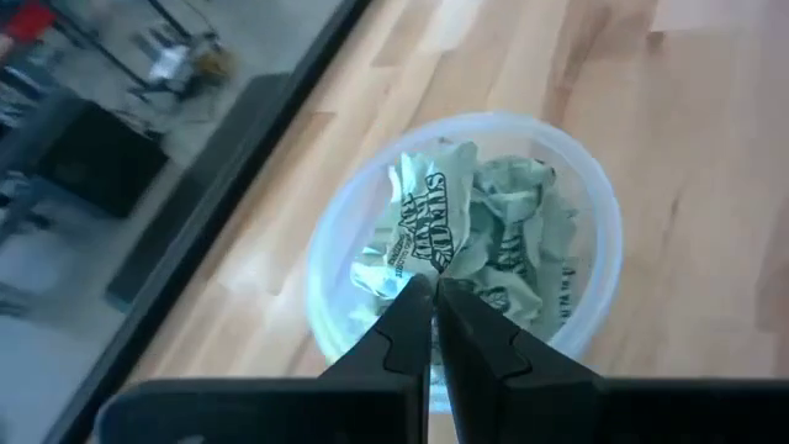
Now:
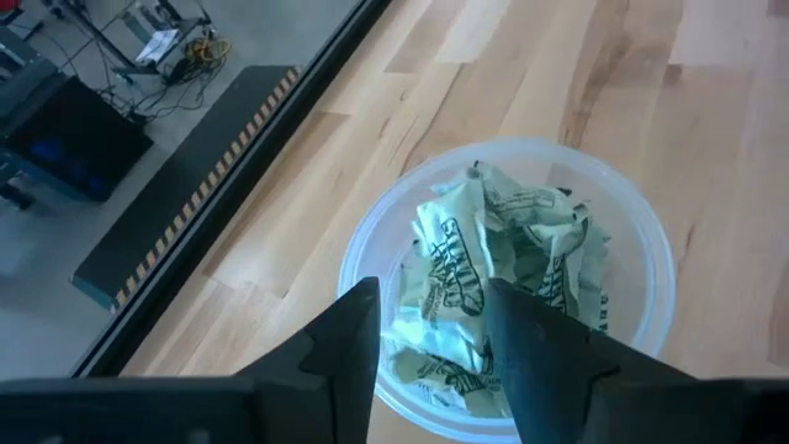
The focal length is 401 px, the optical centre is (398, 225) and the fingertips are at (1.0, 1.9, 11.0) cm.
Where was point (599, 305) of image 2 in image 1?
[561, 276]
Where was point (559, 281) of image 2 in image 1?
[517, 249]
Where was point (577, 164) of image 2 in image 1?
[550, 140]
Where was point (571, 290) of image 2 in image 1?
[530, 259]
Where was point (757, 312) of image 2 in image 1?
[747, 280]
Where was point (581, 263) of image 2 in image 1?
[541, 233]
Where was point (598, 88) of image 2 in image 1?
[579, 62]
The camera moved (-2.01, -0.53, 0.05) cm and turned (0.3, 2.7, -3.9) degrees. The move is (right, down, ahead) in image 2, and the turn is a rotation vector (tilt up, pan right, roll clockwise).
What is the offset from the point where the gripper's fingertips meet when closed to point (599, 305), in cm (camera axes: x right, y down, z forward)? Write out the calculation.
In image 1: (561, 276)
Lens distortion: small
Corrected for the turn = (561, 276) rotated by (-0.3, -2.7, 3.9) degrees = (536, 287)
Disparity in x = 536 - 599 = -63 px
Pixels from centre = 536 - 398 = 138 px
Depth = (focal length * move right - pixels from centre * move ahead) / disparity = (401 * (-2.01) - 138 * 0.05) / (-63) = (-806.01 - 6.9) / (-63) = -812.91 / (-63) = 12.9 cm
Right of the camera = (x - centre x) * depth / focal length = (599 - 398) * 12.9 / 401 = 6.5 cm
Down from the camera = (y - centre y) * depth / focal length = (305 - 225) * 12.9 / 401 = 2.6 cm
Offset = (right, down, depth) - fingertips = (6.5, 2.6, 12.9) - (1.0, 1.9, 11.0) = (5.5, 0.7, 1.9) cm
Would closing now pinch that exact spot? no
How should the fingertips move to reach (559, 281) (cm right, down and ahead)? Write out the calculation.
In image 1: (517, 249)
Lens distortion: small
Corrected for the turn = (517, 249) rotated by (-0.3, -2.7, 3.9) degrees = (495, 258)
Disparity in x = 495 - 559 = -64 px
Pixels from centre = 495 - 398 = 97 px
Depth = (focal length * move right - pixels from centre * move ahead) / disparity = (401 * (-2.01) - 97 * 0.05) / (-64) = (-806.01 - 4.85) / (-64) = -810.86 / (-64) = 12.7 cm
Right of the camera = (x - centre x) * depth / focal length = (559 - 398) * 12.7 / 401 = 5.1 cm
Down from the camera = (y - centre y) * depth / focal length = (281 - 225) * 12.7 / 401 = 1.8 cm
Offset = (right, down, depth) - fingertips = (5.1, 1.8, 12.7) - (1.0, 1.9, 11.0) = (4.1, -0.1, 1.7) cm
Would closing now pinch that exact spot? no
